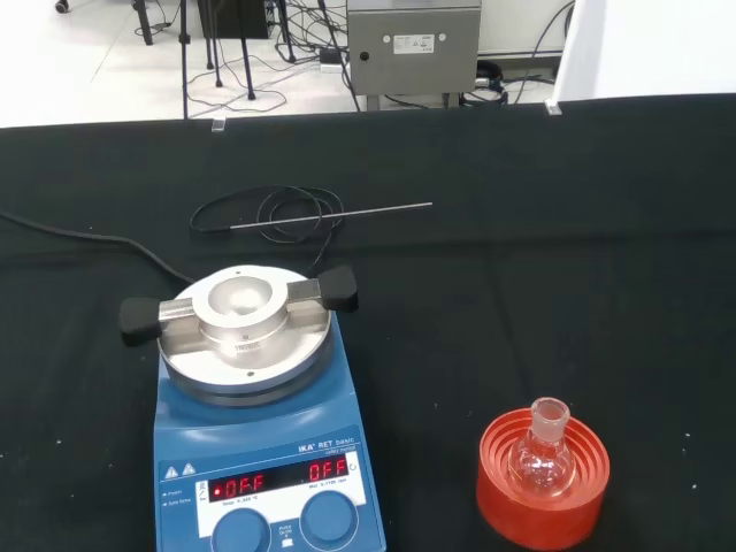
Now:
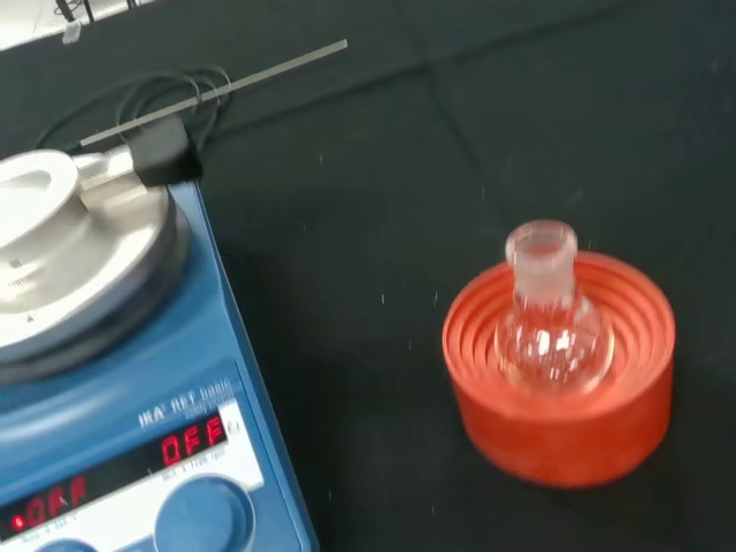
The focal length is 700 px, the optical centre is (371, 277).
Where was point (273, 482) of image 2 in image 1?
[371, 505]
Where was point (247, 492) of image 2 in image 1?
[356, 507]
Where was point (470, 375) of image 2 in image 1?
[491, 469]
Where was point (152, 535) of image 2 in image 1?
[298, 518]
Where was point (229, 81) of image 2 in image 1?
[343, 209]
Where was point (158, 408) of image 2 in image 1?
[310, 445]
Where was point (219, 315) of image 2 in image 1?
[349, 396]
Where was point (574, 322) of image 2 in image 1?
[556, 456]
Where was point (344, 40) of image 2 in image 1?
[431, 202]
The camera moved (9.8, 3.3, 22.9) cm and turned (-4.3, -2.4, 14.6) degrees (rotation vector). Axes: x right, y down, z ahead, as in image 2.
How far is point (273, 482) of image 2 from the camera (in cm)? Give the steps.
Match in image 1: (371, 505)
Lens distortion: small
Corrected for the turn = (371, 505) rotated by (4.3, 2.4, -14.6) degrees = (450, 438)
Disparity in x = 450 − 273 = 177 px
Pixels from centre = 450 − 371 = 79 px
Depth = (focal length × move right − pixels from centre × move ahead) ÷ disparity = (700 × 9.8 − 79 × 22.9) ÷ 177 = (6860 − 1809.1) ÷ 177 = 5050.9 ÷ 177 = 28.5 cm
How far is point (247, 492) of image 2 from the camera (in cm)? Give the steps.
Match in image 1: (356, 507)
Lens distortion: small
Corrected for the turn = (356, 507) rotated by (4.3, 2.4, -14.6) degrees = (436, 444)
Disparity in x = 436 − 247 = 189 px
Pixels from centre = 436 − 371 = 65 px
Depth = (focal length × move right − pixels from centre × move ahead) ÷ disparity = (700 × 9.8 − 65 × 22.9) ÷ 189 = (6860 − 1488.5) ÷ 189 = 5371.5 ÷ 189 = 28.4 cm
